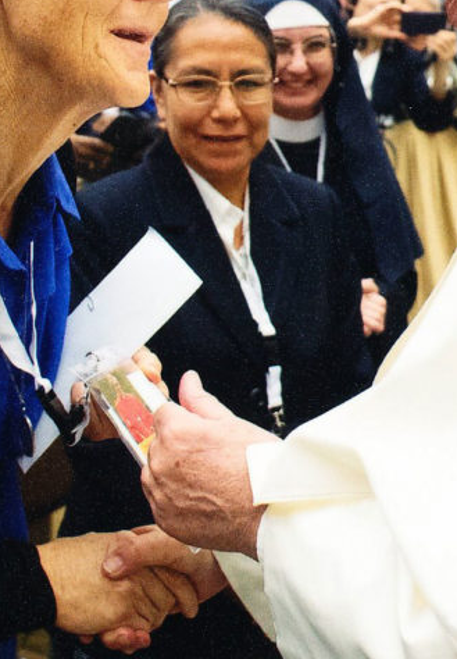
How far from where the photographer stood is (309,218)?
2454mm

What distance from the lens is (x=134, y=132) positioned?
3.36 meters

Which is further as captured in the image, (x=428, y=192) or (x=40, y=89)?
(x=428, y=192)

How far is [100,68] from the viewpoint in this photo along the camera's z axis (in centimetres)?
138

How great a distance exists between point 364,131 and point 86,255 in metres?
1.43

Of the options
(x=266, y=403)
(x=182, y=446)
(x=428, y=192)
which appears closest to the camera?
(x=182, y=446)

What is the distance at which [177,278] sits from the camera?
5.12 ft

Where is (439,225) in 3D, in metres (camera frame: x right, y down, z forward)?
(0.80, -0.39, 4.23)

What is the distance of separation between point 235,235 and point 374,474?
1291 mm

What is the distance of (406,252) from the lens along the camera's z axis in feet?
10.8

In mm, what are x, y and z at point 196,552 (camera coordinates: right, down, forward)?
(-44, 307, 1630)

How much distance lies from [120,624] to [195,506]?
9.4 inches

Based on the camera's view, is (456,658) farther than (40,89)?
No

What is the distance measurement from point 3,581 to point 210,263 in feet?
3.34

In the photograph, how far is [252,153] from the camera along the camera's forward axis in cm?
244

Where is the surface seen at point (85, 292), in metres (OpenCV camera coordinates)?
(-0.27, -0.07, 2.11)

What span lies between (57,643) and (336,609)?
3.74 feet

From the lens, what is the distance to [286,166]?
3.33 metres

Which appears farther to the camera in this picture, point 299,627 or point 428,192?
point 428,192

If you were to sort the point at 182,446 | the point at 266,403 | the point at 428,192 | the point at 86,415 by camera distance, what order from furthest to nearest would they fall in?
the point at 428,192 > the point at 266,403 > the point at 86,415 > the point at 182,446

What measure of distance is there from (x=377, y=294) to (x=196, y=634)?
4.54ft

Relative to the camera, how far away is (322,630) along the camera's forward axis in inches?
45.0

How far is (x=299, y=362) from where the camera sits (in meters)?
2.29
